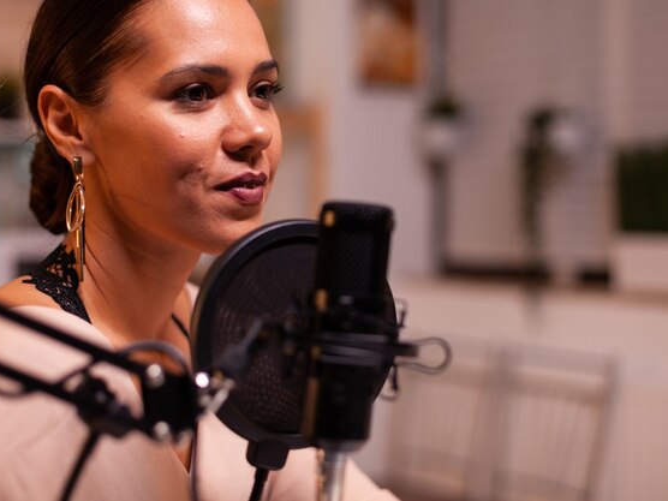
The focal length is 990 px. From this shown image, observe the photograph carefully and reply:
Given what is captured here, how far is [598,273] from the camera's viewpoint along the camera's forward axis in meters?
3.72

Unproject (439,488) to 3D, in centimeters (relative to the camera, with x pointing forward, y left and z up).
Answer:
(372, -40, -90)

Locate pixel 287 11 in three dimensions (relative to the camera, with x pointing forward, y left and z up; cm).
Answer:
(437, 21, 106)

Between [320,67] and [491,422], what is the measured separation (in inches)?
67.6

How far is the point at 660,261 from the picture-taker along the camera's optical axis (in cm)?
314

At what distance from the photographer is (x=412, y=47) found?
14.1 ft

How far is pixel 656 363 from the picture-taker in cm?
301

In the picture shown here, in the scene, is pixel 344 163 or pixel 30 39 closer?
pixel 30 39

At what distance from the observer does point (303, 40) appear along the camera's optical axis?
172 inches

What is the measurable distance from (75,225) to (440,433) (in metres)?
2.88

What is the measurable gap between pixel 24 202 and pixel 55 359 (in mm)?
3676

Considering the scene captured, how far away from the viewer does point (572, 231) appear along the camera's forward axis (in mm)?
3747

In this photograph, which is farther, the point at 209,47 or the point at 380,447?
the point at 380,447

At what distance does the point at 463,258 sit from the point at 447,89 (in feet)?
2.44

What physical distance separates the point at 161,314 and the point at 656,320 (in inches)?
97.1

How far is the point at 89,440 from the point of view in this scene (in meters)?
0.53

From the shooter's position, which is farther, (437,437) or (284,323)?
(437,437)

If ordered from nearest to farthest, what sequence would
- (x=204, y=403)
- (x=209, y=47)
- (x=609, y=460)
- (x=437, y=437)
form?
(x=204, y=403), (x=209, y=47), (x=609, y=460), (x=437, y=437)

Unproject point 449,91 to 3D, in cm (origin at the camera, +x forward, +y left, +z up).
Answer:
(429, -50, 69)

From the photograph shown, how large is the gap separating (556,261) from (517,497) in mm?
922

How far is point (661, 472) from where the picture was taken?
2888mm

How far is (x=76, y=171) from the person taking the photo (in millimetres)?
921

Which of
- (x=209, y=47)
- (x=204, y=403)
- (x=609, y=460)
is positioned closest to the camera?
(x=204, y=403)
